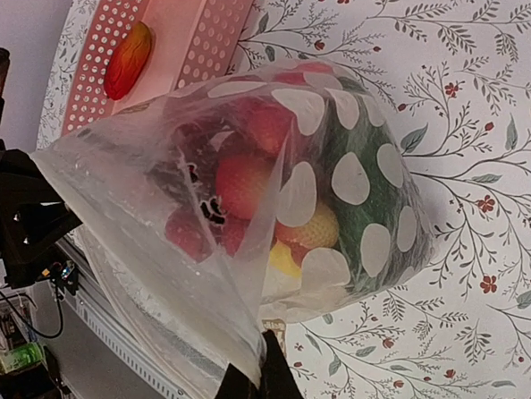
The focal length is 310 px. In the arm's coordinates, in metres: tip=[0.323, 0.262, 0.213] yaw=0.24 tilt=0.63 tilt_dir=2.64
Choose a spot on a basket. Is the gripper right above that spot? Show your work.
Basket: pixel (177, 17)
Where the gripper would land: (359, 233)
Gap right in the image ≈ -0.220 m
Gap up in the image ≈ 0.274 m
Image right, in the arm's axes = (cos(yaw), sin(yaw)) = (cos(0.24), sin(0.24)) = (0.971, 0.238)
Image up, in the arm's axes = (-sin(yaw), cos(yaw)) = (-0.238, 0.971)
Move = gap right * image right + gap up * image up = -0.220 * (0.971, 0.238) + 0.274 * (-0.238, 0.971) = (-0.279, 0.214) m
Target = tip + move = (0.323, 0.262) + (-0.279, 0.214) = (0.044, 0.476) m
Length of the move = sqrt((-0.279)^2 + 0.214^2) = 0.352 m
Lined up (within 0.02 m)? 0.352 >= 0.02, so no
